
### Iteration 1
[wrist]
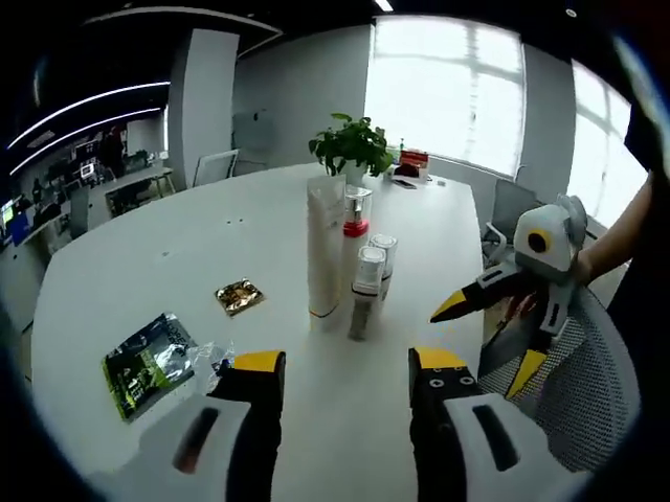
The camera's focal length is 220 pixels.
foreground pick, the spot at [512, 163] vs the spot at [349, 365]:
the spot at [349, 365]

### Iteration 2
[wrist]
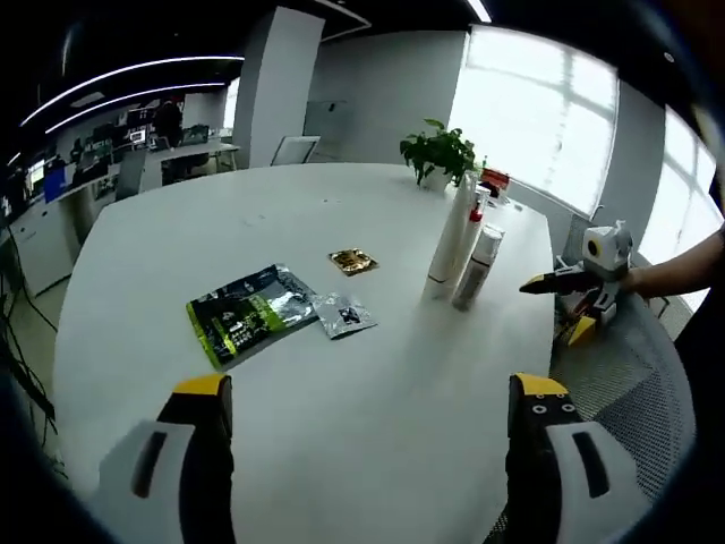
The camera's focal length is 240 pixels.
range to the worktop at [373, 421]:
7.2 inches
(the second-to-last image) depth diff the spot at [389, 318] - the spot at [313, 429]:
5.6 inches
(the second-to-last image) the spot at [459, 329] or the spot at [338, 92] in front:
the spot at [459, 329]
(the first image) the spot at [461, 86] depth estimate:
61.4 inches
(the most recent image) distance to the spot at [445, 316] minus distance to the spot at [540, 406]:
10.0 inches
